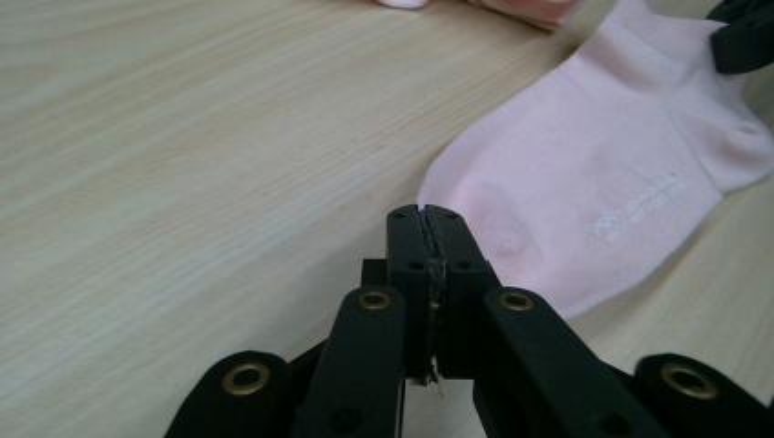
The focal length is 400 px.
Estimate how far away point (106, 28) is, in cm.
15.4
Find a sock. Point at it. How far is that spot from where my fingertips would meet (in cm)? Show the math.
Where the fingertips would meet: at (420, 245), depth ≈ 11.4 cm
Sock: at (586, 176), depth ≈ 13.7 cm
Forward = object depth - fingertip depth = 13.7 - 11.4 = 2.3 cm
Right of the fingertips ≈ 6.0 cm
Down from the fingertips ≈ -2.3 cm
Straight-line distance = sqrt(forward^2 + right^2 + down^2) = sqrt(2.3^2 + 6.0^2 + (-2.3)^2) = 6.8 cm
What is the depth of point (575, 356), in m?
0.057
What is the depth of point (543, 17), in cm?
18.8
